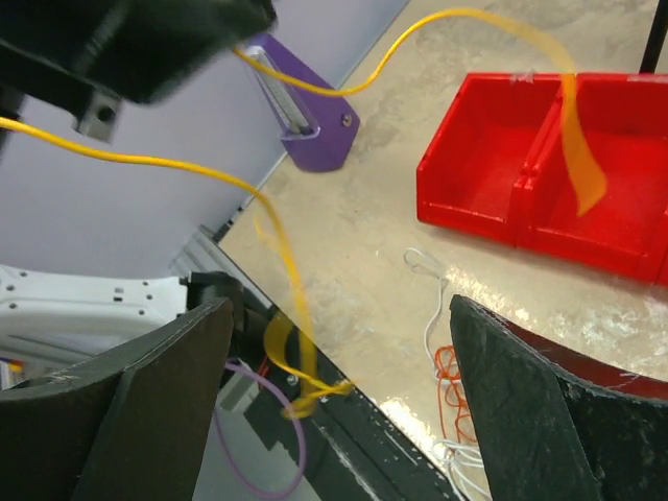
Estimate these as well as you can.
Checking: how far is the point at (419, 375) from the point at (134, 451) in centimeters? Format: JSON
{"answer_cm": 39.6}
For the point at (419, 375) and the point at (134, 451), how much farther from the camera is the first in centimeters? Format: JSON
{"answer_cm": 36.5}
What's the camera's distance to the point at (389, 383) in centimeters? Format: JSON
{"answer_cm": 45.7}
In this image, which is closer: the point at (520, 312) or the point at (469, 124)? Format: JSON
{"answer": "point at (520, 312)"}
How far away does the point at (347, 452) sit from the point where this was shot in centimeters? Format: JSON
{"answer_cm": 44.3}
Is the point at (411, 377) in excess of 98 centimetres from the lens? Format: JSON
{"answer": false}
Next, the distance between the point at (389, 383) and the point at (411, 377). In centimeters, please. Format: JSON
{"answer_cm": 2.7}
